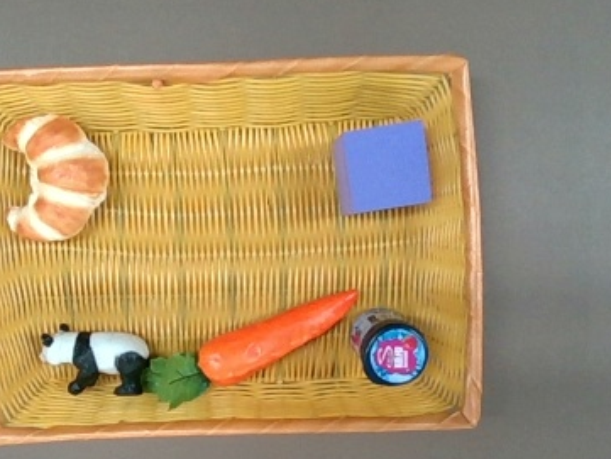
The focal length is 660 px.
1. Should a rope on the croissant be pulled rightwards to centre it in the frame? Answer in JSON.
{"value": "yes"}
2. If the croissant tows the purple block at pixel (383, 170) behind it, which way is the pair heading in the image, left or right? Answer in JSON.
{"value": "left"}
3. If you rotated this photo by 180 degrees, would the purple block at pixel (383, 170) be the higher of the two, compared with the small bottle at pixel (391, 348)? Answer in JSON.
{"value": "no"}
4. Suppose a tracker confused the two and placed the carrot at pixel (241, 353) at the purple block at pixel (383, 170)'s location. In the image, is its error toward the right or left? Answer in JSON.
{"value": "right"}
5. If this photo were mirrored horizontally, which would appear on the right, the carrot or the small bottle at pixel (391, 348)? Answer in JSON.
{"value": "the carrot"}
